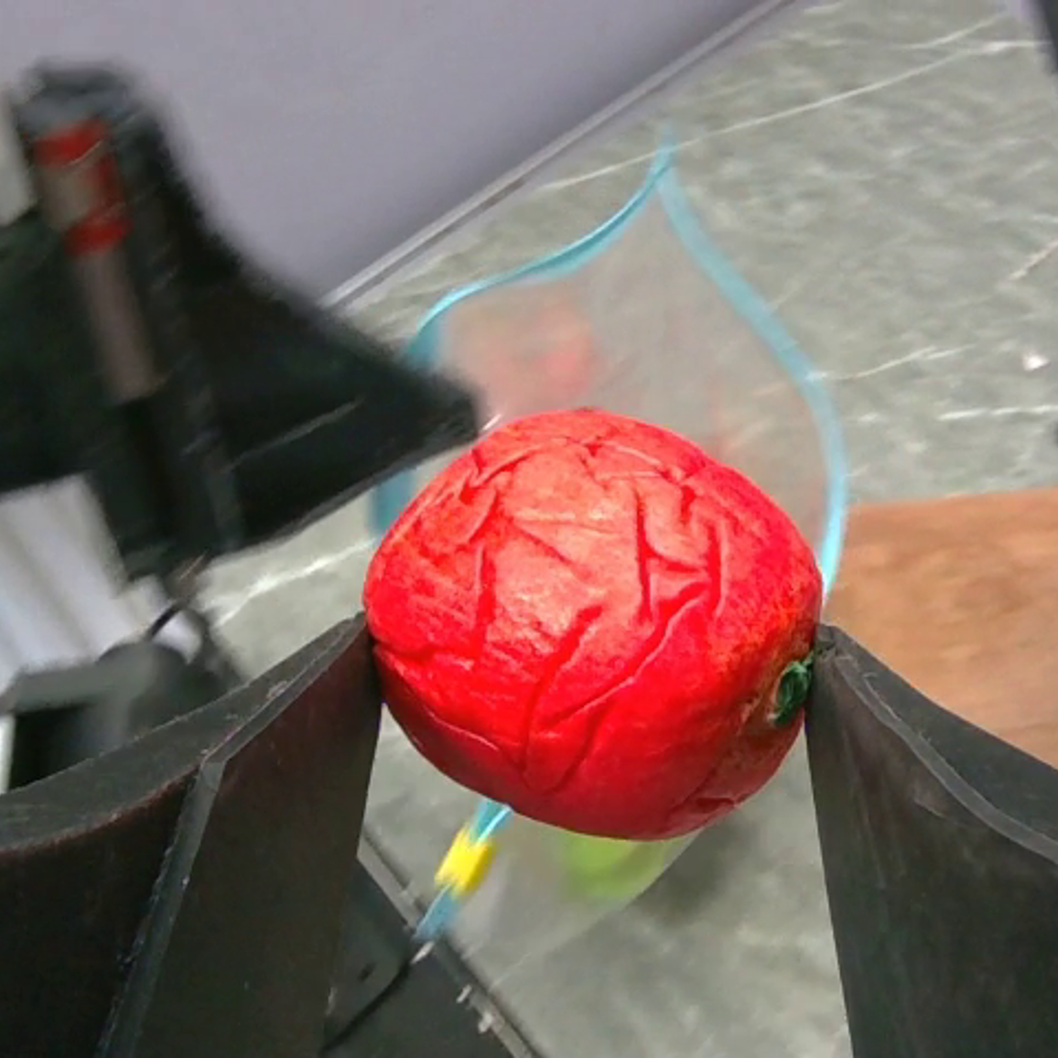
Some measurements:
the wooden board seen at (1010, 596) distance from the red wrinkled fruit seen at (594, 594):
386 millimeters
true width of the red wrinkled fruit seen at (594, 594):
64 millimeters
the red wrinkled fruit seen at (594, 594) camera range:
124 millimeters
